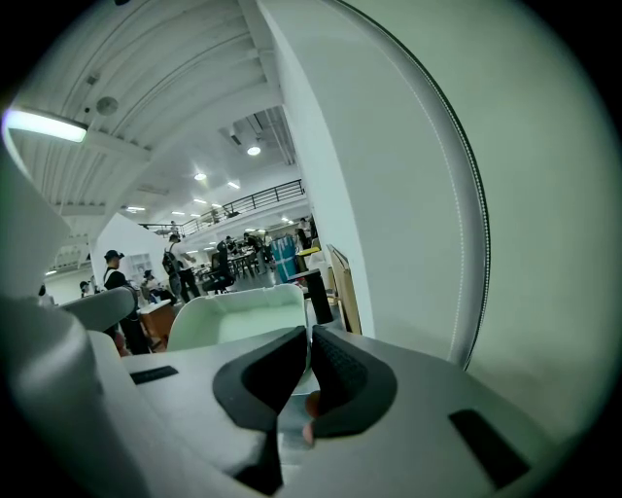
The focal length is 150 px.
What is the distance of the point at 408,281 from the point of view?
0.561 feet

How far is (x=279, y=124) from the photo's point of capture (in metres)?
4.289

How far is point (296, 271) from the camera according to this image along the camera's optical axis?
2907 mm

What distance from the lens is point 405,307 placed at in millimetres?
181

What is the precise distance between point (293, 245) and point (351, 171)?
2817 mm

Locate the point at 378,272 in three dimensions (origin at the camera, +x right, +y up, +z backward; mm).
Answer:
(84, -29, -171)

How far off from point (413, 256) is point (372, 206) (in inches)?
3.27

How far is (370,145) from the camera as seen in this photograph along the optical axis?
15.0cm

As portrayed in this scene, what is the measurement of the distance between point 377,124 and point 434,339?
0.356 m

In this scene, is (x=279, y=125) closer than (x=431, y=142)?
No

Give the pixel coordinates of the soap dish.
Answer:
[239,315]

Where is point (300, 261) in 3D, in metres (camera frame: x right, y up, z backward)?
(-0.212, -0.227, -2.923)

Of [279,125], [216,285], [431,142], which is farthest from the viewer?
[279,125]

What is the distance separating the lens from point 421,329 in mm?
188

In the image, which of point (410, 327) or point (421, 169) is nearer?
point (421, 169)

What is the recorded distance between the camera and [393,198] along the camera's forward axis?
6.17 inches

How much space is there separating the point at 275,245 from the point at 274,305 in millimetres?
2740

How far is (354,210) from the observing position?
0.531 ft
